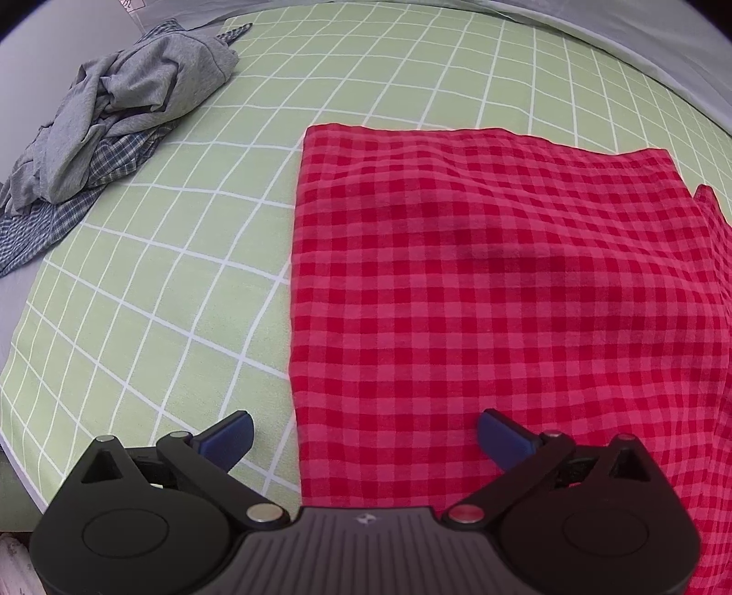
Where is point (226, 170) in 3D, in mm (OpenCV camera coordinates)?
(-98, -117, 210)

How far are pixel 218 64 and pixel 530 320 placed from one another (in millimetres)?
333

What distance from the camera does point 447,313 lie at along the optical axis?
162 mm

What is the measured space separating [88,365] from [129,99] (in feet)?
0.727

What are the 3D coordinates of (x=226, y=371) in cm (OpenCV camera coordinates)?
(-7.2, 1.9, 16.9)

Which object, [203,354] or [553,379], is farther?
[203,354]

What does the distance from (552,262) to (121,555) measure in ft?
0.625

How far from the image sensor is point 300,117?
0.710ft

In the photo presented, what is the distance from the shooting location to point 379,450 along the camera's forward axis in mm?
149

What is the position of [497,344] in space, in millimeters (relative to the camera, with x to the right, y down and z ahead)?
(64, 4, 157)

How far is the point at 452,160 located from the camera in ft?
0.595

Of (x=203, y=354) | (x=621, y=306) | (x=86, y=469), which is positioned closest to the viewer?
(x=86, y=469)

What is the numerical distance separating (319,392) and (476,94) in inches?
9.66

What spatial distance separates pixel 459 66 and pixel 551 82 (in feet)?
0.284

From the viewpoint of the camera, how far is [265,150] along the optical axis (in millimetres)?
210

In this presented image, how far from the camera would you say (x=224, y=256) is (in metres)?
0.189

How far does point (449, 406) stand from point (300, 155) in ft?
0.595

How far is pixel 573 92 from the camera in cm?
20.6

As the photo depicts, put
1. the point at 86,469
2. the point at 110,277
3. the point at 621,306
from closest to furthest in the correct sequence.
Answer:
the point at 86,469
the point at 621,306
the point at 110,277

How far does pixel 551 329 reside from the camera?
15.4 cm

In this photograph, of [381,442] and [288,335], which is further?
[288,335]

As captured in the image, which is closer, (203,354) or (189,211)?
(203,354)

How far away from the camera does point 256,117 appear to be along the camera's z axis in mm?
223
